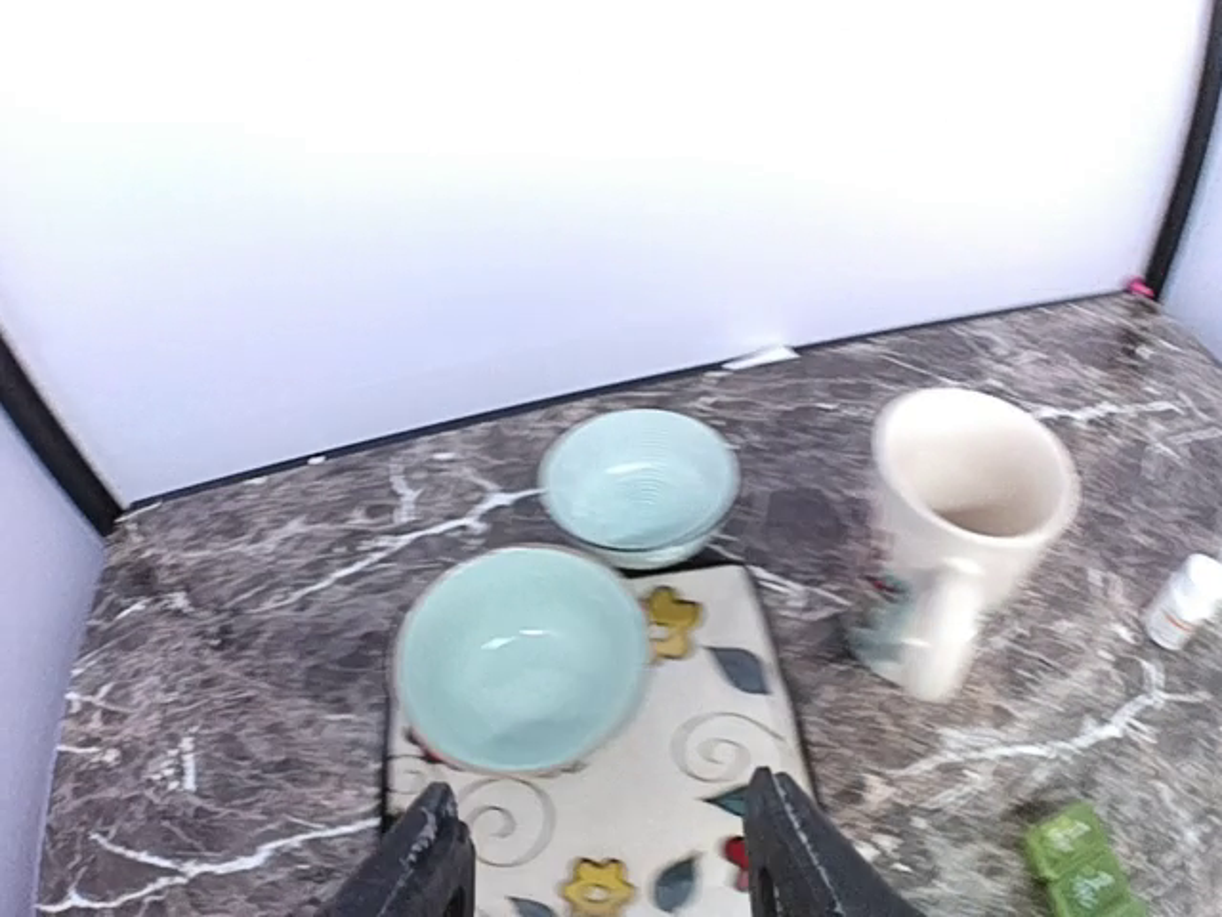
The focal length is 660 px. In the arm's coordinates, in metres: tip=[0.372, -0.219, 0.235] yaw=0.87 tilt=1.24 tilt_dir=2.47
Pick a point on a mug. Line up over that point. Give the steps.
Mug: pixel (974, 478)
Where the gripper would land: below the picture
Offset right in the picture ≈ 0.177 m
Offset up in the picture ≈ 0.175 m
Picture right, in the arm's axes = (cos(yaw), sin(yaw)) = (cos(0.87), sin(0.87)) = (0.645, 0.764)
Picture up, in the arm's axes = (-sin(yaw), cos(yaw)) = (-0.764, 0.645)
Move = offset right · picture right + offset up · picture up = 0.177 · (0.645, 0.764) + 0.175 · (-0.764, 0.645) = (-0.020, 0.248) m
New position = tip + move = (0.372, -0.219) + (-0.020, 0.248) = (0.352, 0.029) m
Length of the move = √((-0.020)² + 0.248²) = 0.249 m
Already lined up (within 0.02 m)? 0.249 ≥ 0.02, so no
